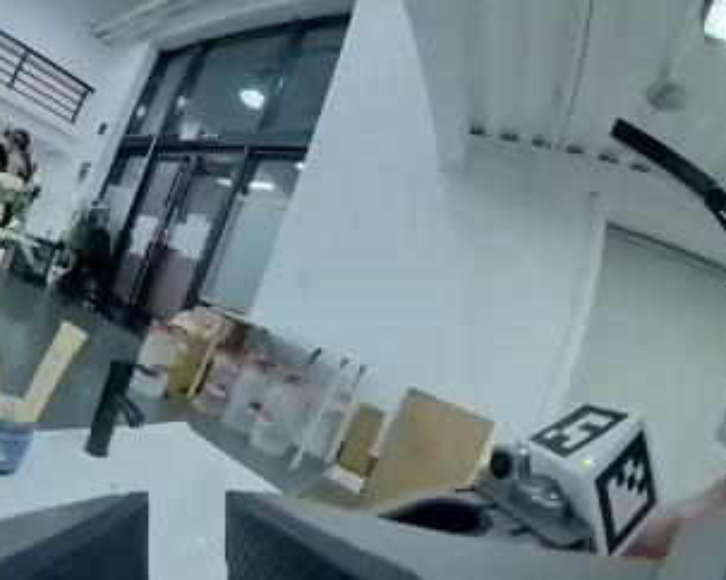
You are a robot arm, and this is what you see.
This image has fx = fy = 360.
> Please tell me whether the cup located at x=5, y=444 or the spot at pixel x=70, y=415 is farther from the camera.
spot at pixel x=70, y=415
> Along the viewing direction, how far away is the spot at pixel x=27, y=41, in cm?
346.2
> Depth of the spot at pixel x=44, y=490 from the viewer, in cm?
29.7
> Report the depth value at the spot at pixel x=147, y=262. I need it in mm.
3928
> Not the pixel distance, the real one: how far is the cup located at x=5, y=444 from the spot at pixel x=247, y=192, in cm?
396.6
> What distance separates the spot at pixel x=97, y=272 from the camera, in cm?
400.6
